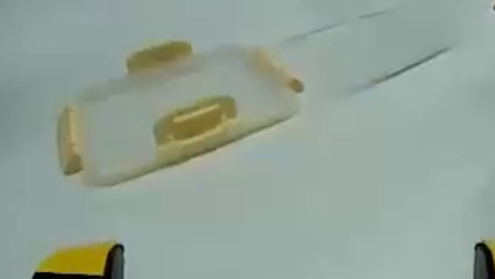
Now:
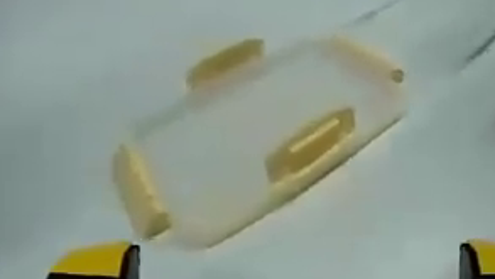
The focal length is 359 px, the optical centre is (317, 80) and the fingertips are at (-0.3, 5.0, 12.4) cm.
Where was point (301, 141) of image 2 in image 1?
[184, 115]
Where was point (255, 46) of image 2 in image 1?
[183, 47]
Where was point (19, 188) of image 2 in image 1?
out of view
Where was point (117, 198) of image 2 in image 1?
[54, 145]
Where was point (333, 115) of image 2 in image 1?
[215, 100]
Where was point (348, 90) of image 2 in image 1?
[251, 90]
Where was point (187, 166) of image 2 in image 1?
[108, 128]
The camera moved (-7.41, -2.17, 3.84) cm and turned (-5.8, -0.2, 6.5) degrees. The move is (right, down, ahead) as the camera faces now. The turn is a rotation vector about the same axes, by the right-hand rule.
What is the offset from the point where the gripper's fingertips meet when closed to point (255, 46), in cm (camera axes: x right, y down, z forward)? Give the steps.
Same point in image 1: (183, 47)
Lens distortion: too large to triangulate
Estimated depth ≈ 24.9 cm
Right of the camera = (x - centre x) * depth / focal length = (255 - 317) * 24.9 / 359 = -4.3 cm
Down from the camera = (y - centre y) * depth / focal length = (46 - 80) * 24.9 / 359 = -2.4 cm
Offset = (right, down, depth) - fingertips = (-4.3, -2.4, 24.9) - (-0.3, 5.0, 12.4) = (-4.0, -7.4, 12.5) cm
Between the fingers? no
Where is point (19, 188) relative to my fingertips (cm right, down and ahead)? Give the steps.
Same point in image 1: out of view, so can't triangulate
Estimated depth ≈ 18.5 cm
Right of the camera ≈ -21.9 cm
Down from the camera ≈ 8.0 cm
Offset = (right, down, depth) - fingertips = (-21.9, 8.0, 18.5) - (-0.3, 5.0, 12.4) = (-21.6, 3.0, 6.1) cm
Between the fingers? no
